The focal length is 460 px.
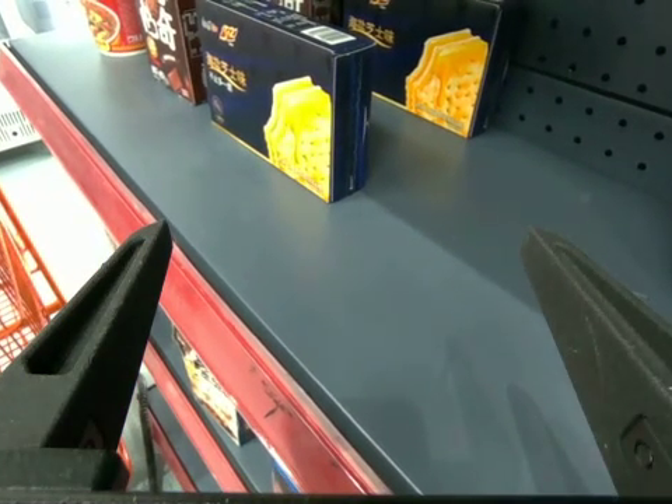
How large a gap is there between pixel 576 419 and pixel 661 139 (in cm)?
20.4

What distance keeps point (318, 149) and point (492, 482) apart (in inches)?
7.67

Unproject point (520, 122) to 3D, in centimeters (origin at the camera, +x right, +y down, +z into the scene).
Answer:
(14.4, -10.2, 36.7)

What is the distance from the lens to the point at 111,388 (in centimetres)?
8.4

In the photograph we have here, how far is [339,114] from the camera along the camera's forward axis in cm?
26.1

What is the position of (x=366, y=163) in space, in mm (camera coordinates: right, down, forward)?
(20, -58, 303)

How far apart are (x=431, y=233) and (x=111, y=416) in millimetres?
228

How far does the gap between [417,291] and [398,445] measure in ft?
0.28

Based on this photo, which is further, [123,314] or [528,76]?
[528,76]

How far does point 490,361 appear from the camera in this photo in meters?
0.22

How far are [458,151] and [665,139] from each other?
0.419 ft

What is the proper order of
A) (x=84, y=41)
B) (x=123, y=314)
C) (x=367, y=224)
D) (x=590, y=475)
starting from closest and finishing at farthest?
(x=123, y=314)
(x=590, y=475)
(x=367, y=224)
(x=84, y=41)

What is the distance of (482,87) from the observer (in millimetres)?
337

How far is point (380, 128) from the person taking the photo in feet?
1.20

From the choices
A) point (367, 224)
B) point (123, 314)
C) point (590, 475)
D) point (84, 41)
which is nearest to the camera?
point (123, 314)

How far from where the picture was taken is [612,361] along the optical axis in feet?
0.29

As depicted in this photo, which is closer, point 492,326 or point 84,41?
point 492,326

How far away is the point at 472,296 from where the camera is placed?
9.83 inches

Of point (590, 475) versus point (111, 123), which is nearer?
point (590, 475)

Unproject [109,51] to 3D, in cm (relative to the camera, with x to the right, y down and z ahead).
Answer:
(-23.6, -21.0, 46.9)

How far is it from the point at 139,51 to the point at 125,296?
47.5 centimetres

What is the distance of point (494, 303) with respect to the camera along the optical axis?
0.809 ft

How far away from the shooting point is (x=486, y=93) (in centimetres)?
34.4
